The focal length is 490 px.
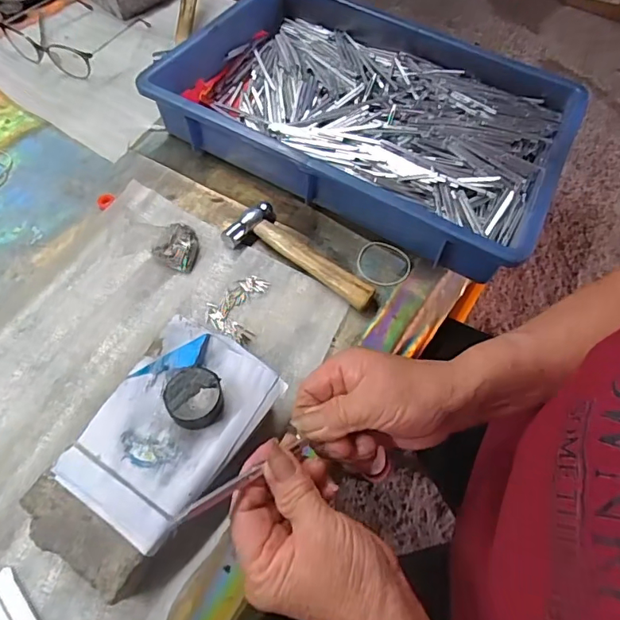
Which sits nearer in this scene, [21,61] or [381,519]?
[21,61]

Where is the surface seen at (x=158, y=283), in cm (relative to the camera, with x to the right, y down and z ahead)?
(-14.0, -2.9, 47.0)

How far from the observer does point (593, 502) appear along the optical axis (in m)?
0.25

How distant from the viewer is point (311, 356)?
0.45 m

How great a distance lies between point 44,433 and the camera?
1.306ft

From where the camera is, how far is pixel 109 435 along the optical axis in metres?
0.37

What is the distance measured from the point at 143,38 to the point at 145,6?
9.2 centimetres

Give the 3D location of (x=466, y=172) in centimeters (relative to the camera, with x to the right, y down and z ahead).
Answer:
(16.4, -14.6, 49.2)

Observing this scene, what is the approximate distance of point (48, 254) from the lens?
47.8cm

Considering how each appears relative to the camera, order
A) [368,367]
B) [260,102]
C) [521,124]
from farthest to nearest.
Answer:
[260,102] > [521,124] > [368,367]

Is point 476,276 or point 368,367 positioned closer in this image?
point 368,367

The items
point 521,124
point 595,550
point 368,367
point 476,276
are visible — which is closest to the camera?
point 595,550

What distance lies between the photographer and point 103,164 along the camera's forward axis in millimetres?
531

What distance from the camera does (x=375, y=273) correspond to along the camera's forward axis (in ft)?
1.60

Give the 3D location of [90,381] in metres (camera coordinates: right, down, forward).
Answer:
(-0.174, 0.052, 0.418)

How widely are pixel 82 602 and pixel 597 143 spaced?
4.535 ft

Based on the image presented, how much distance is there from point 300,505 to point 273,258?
0.824 ft

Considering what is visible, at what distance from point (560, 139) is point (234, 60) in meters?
0.40

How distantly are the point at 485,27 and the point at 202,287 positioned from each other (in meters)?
1.48

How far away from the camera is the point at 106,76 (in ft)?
1.91

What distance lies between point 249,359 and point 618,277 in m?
0.28

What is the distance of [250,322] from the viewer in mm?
459

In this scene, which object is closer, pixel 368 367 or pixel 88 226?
pixel 368 367
